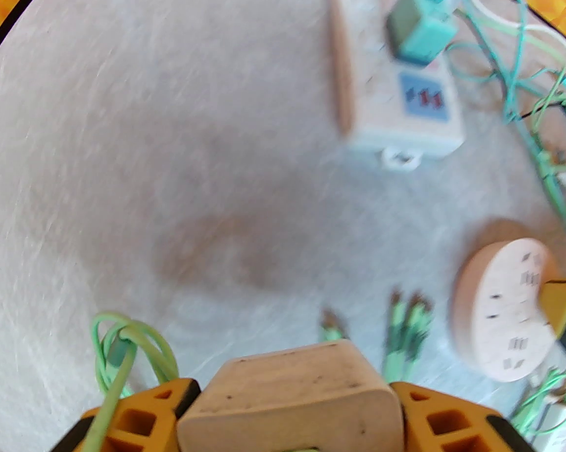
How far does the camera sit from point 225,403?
0.230ft

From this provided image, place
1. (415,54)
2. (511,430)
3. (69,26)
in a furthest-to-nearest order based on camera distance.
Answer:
1. (69,26)
2. (415,54)
3. (511,430)

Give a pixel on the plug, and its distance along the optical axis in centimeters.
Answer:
(288, 410), 6.4 centimeters

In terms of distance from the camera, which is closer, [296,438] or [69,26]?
[296,438]

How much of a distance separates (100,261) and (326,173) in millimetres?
154

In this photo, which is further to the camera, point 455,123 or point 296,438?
point 455,123

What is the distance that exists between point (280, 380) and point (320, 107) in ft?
0.578

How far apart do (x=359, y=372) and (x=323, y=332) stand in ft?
0.372

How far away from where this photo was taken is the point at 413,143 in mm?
187

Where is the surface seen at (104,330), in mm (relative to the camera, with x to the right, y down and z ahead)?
(-113, 66, 176)

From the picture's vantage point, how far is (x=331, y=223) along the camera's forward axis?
197 mm

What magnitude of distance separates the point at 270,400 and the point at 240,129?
0.169m

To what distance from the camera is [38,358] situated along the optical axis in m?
0.168

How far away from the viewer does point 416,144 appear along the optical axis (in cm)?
18.7

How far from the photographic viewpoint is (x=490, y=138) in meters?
0.219

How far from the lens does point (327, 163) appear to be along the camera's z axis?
203mm

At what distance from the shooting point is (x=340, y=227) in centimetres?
19.7

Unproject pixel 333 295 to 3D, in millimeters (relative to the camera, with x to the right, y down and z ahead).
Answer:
(30, 41, 191)
